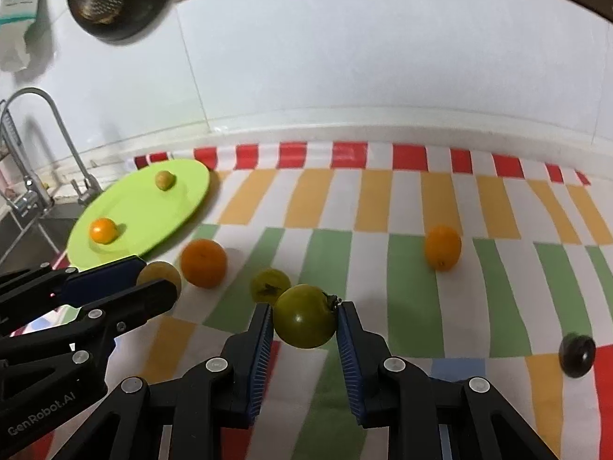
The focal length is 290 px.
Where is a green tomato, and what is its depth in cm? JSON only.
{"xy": [304, 319], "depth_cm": 11.2}
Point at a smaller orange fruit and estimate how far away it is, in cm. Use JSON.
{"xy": [104, 230], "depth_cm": 28.1}
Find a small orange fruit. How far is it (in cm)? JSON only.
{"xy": [202, 258], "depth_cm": 21.4}
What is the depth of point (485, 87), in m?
0.265
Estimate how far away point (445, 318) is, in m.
0.179
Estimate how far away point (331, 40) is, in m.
0.276
